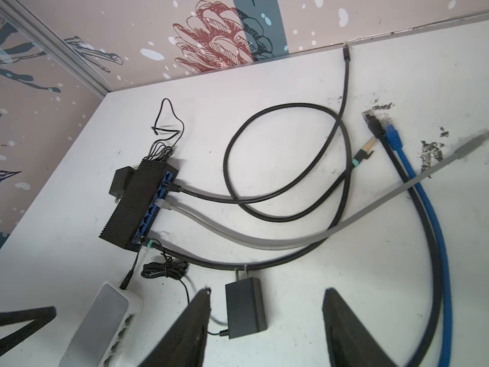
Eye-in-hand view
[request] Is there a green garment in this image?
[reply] No.
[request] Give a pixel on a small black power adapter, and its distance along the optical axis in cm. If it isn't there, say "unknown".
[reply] x=246, y=311, 21.2 centimetres
